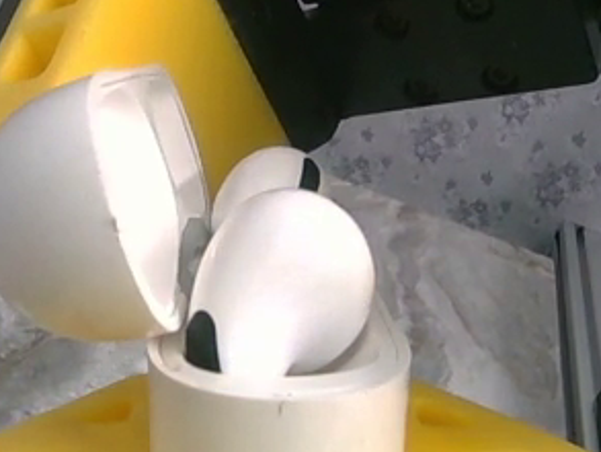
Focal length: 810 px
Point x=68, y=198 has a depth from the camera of 6.8cm.
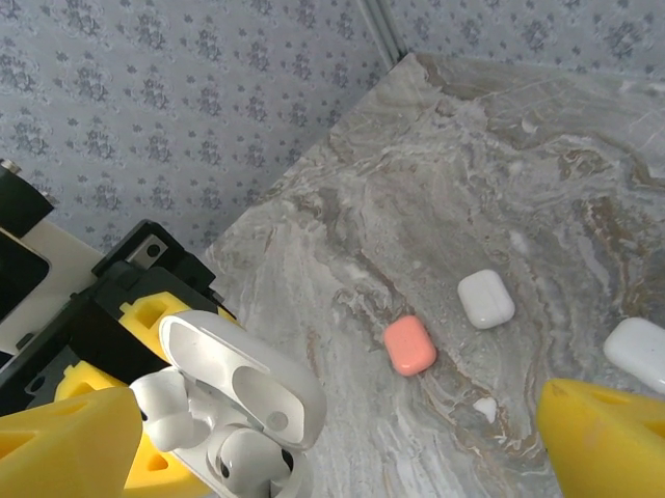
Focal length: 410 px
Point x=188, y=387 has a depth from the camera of 11.6cm.
